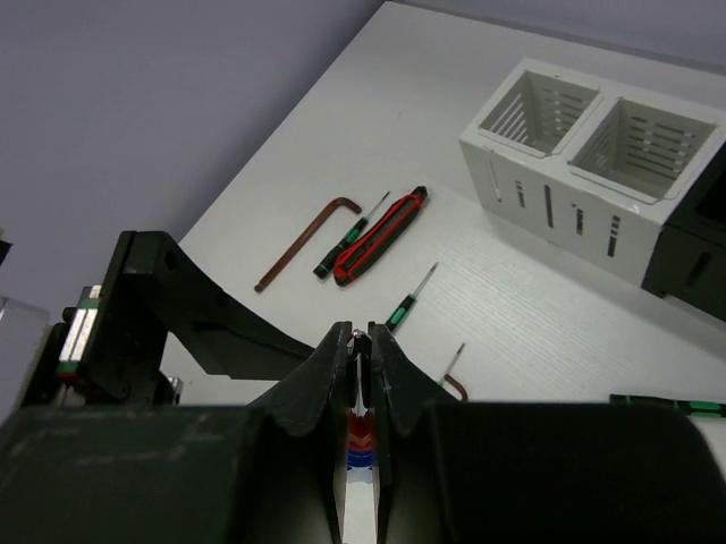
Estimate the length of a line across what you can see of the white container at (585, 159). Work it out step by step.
Physical size ≈ 18.6 cm
Edge pixels: (488, 100), (680, 198)
Size in pixels = √((680 − 488)² + (198 − 100)²) = 216 px
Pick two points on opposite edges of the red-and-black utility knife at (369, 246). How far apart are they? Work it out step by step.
Physical size ≈ 15.6 cm
Edge pixels: (335, 280), (427, 192)
Size in pixels = √((427 − 335)² + (280 − 192)²) = 127 px
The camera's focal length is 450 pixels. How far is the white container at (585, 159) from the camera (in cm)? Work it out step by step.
Distance from the camera = focal length × physical size / size in pixels = 450 × 18.6 / 216 = 38.8 cm
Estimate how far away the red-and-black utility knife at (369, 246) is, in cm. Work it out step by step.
Distance from the camera = focal length × physical size / size in pixels = 450 × 15.6 / 127 = 55.3 cm
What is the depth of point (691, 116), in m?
0.341
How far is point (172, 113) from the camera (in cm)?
64.3
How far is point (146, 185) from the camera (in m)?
0.668
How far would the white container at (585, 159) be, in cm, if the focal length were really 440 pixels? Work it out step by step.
Distance from the camera = focal length × physical size / size in pixels = 440 × 18.6 / 216 = 37.9 cm
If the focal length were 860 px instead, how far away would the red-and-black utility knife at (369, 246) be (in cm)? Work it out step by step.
Distance from the camera = focal length × physical size / size in pixels = 860 × 15.6 / 127 = 105.6 cm
